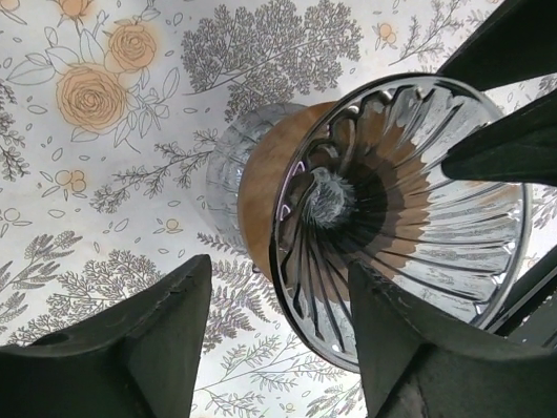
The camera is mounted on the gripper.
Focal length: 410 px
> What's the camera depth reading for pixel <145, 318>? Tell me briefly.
About 8.6 cm from the camera.
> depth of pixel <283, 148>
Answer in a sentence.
The camera is 18.0 cm from pixel <283, 148>.
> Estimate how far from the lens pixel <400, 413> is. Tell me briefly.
Close to 8.3 cm.
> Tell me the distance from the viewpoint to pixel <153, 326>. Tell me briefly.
8.4 cm from the camera.
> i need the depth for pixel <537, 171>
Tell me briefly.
13.1 cm, roughly.
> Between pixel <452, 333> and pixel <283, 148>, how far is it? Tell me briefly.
About 11.8 cm.
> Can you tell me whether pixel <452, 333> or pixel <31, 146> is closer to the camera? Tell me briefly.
pixel <452, 333>
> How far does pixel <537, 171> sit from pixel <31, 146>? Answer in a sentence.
They're about 25.9 cm apart.
